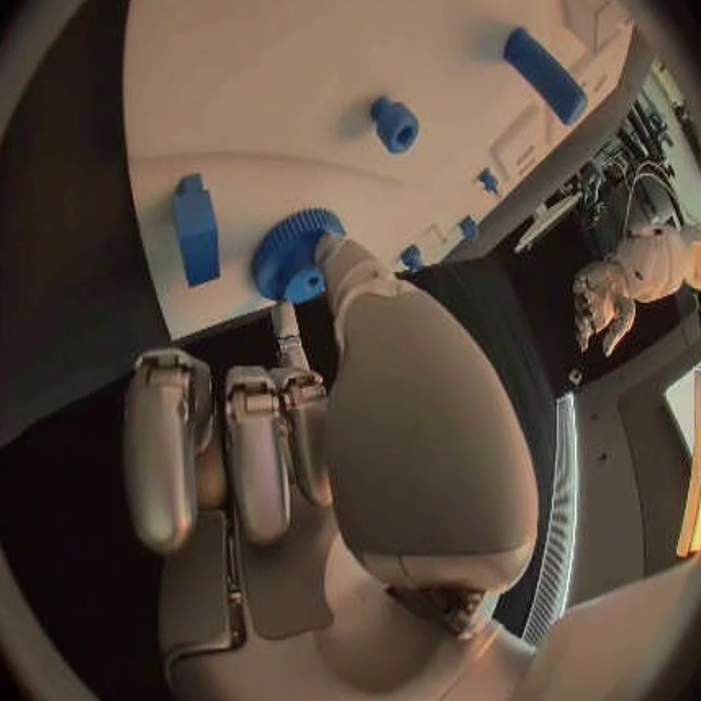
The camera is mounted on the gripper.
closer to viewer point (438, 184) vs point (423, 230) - Point (438, 184).
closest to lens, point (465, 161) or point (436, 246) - Point (465, 161).
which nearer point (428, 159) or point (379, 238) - Point (428, 159).
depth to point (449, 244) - 29.3 cm.
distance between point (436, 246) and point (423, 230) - 7.6 cm.
